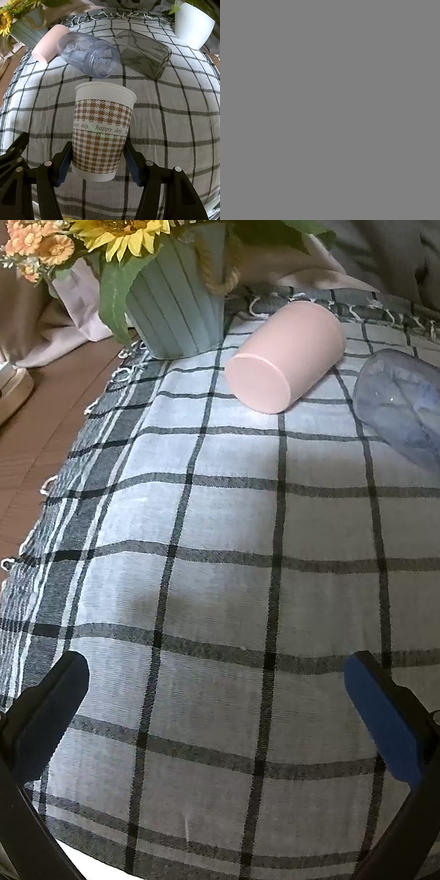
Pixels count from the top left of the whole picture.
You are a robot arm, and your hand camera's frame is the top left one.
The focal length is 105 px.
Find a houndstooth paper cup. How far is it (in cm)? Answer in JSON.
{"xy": [101, 132], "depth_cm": 8.7}
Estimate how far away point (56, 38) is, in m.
0.192
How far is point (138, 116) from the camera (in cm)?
14.3
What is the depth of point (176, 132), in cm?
12.3
